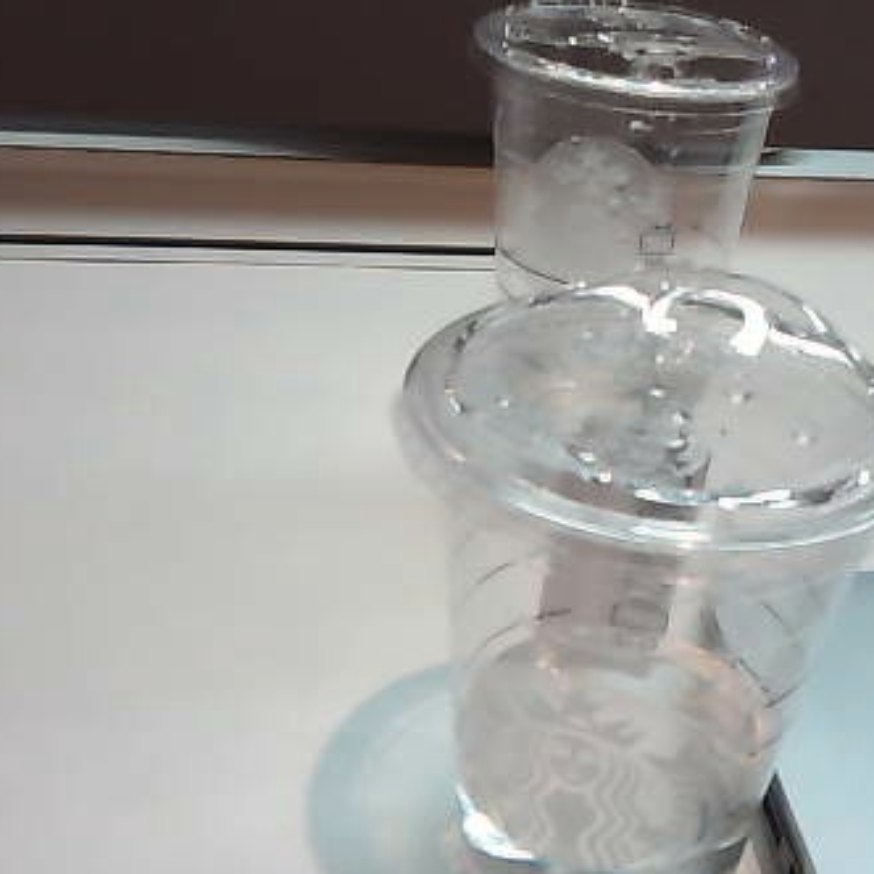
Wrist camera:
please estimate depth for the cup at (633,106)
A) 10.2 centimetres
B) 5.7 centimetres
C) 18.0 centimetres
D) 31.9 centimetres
D
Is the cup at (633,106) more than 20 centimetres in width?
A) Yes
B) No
B
